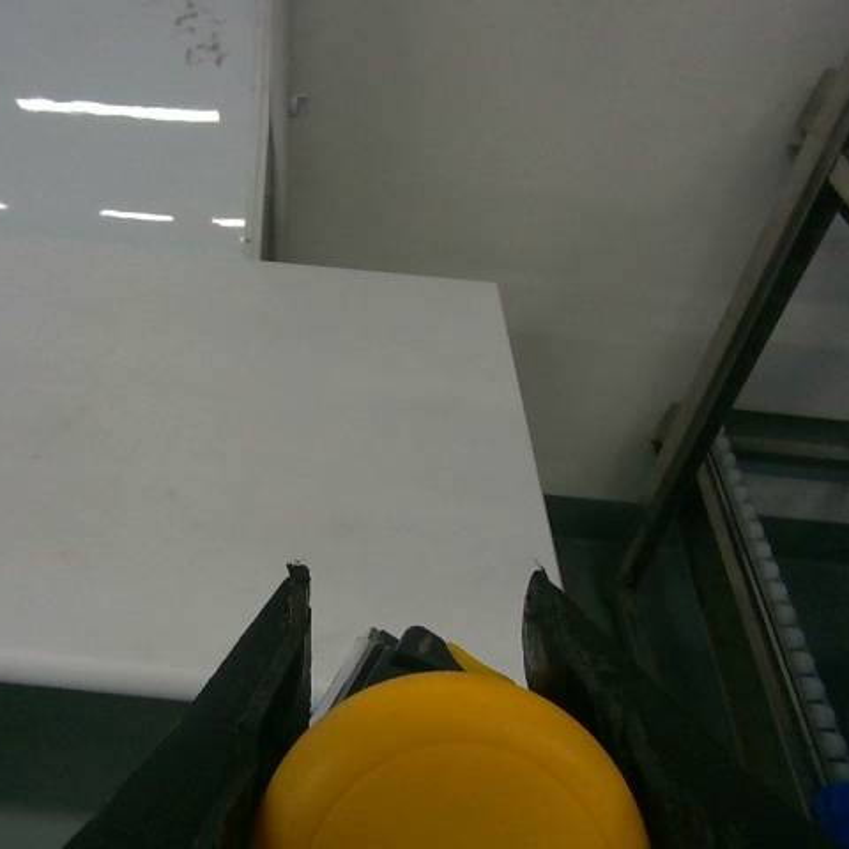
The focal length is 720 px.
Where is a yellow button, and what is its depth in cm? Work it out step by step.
Location: (457, 770)
Opposite edges: (287, 758), (609, 758)
Apparent span = 609 - 287 = 322 px
Actual span ≈ 3.1 cm
Distance from the camera = focal length × actual span / apparent span = 720 × 3.1 / 322 = 6.9 cm
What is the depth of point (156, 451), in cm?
50.6
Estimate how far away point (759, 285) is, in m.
0.910
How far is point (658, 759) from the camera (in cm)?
6.6
